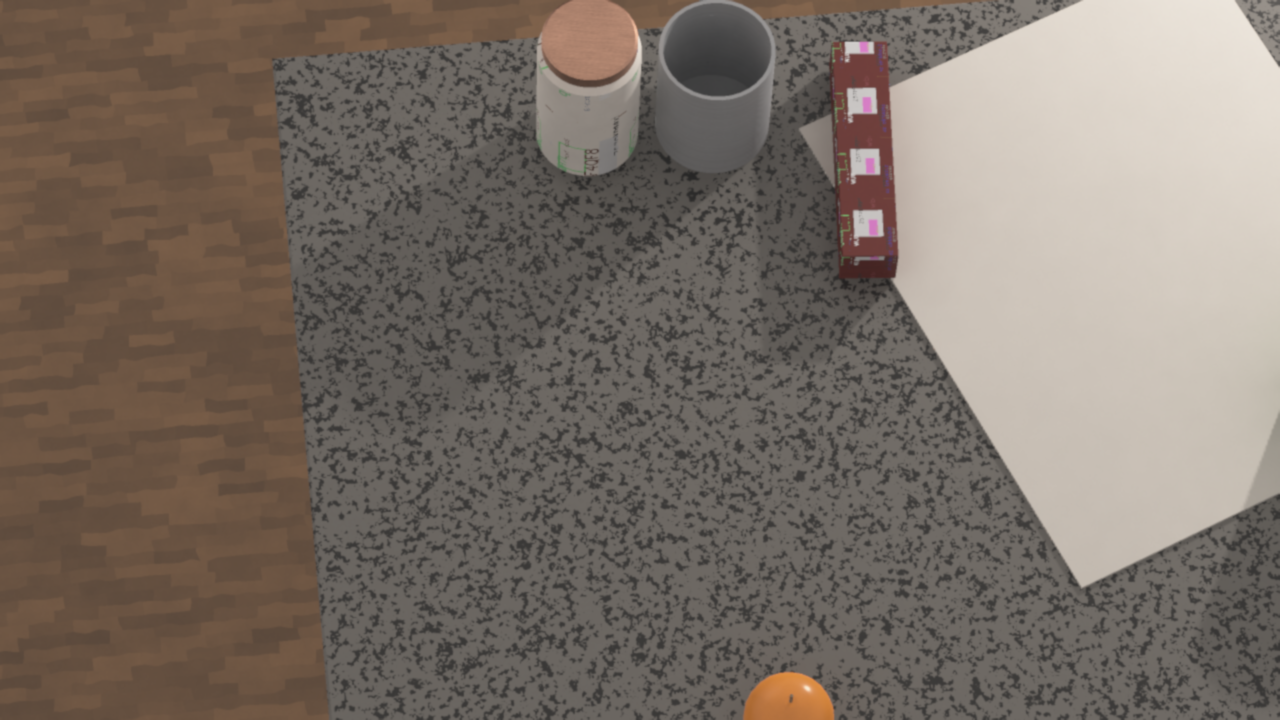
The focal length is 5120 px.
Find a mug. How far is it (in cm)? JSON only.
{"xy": [714, 85], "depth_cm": 391.2}
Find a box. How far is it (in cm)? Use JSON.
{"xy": [863, 160], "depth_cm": 384.6}
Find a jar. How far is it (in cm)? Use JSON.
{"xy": [588, 87], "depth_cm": 375.9}
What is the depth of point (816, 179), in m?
3.881
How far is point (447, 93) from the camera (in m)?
3.908
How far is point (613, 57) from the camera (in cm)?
375.6
